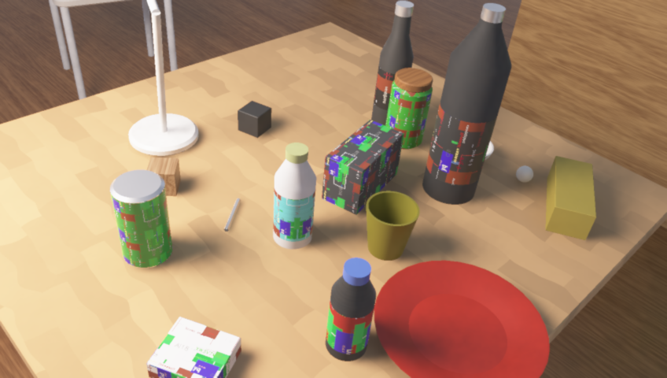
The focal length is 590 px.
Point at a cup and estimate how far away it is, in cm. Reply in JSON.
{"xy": [386, 235], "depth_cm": 80.5}
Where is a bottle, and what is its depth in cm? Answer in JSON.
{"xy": [468, 110], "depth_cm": 85.2}
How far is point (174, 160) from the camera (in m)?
0.921
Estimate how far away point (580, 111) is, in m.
2.169
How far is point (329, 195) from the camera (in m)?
0.929
